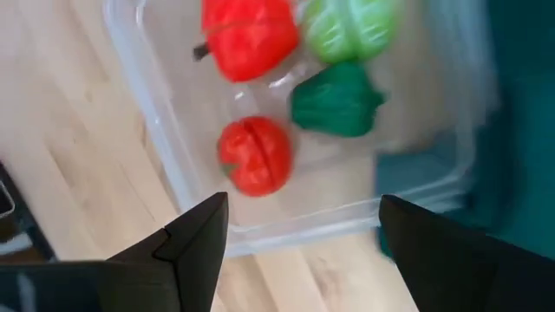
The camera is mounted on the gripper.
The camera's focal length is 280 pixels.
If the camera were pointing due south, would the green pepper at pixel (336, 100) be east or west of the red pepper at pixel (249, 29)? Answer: west
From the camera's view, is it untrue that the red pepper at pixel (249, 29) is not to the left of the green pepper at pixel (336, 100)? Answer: yes
